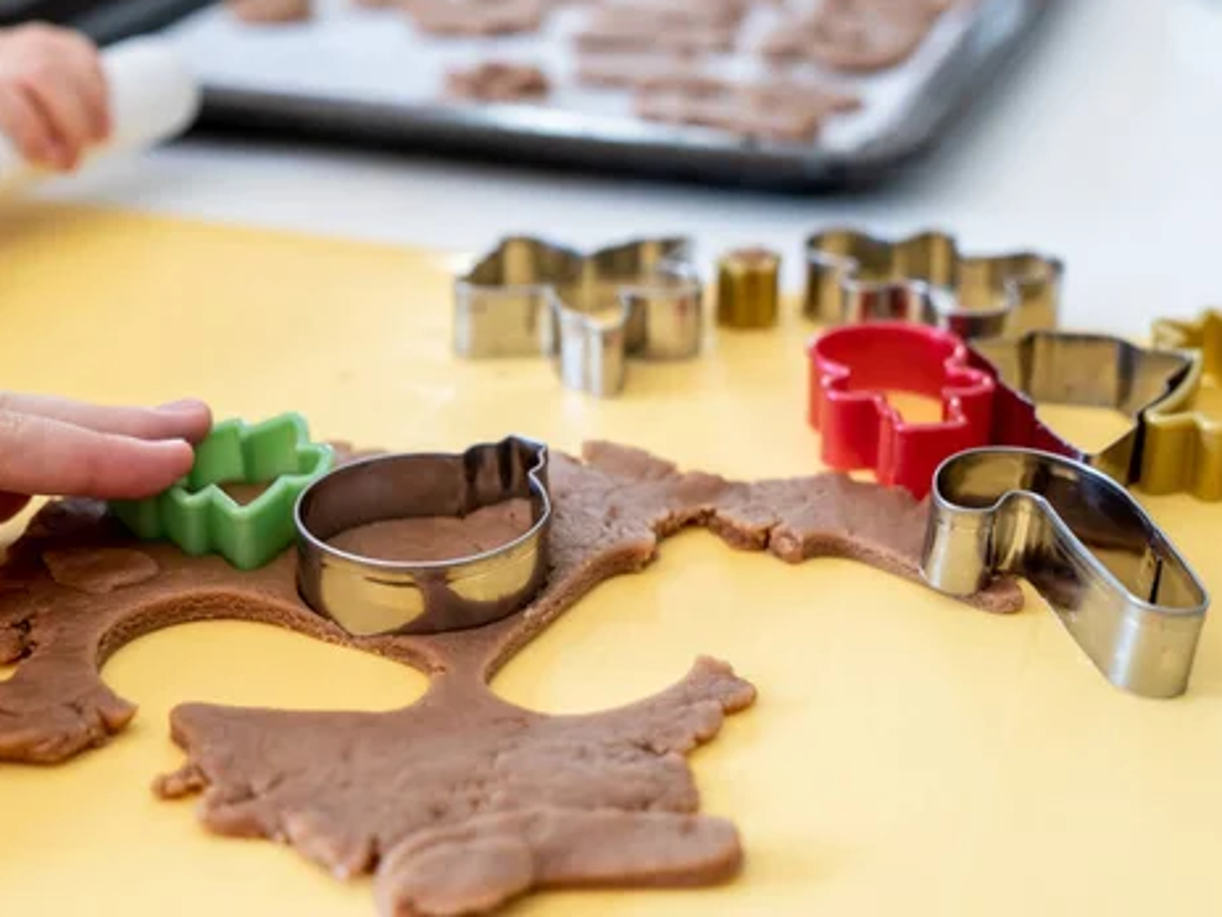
<question>the depth at the round scalloped cookie cutter at pixel (425, 499)? Answer in cm.</question>
<answer>about 65.9 cm</answer>
<question>Roughly how long would you say the round scalloped cookie cutter at pixel (425, 499) is? Answer in cm.</question>
<answer>about 5.6 cm</answer>
<question>Give me the width of the red plastic cookie cutter at pixel (875, 417), please. Answer in cm.</question>
<answer>about 4.4 cm</answer>
<question>how far apart the green plastic cookie cutter at pixel (219, 509) and the red plastic cookie cutter at pixel (875, 417)
Answer in cm.</question>
<answer>about 16.1 cm</answer>
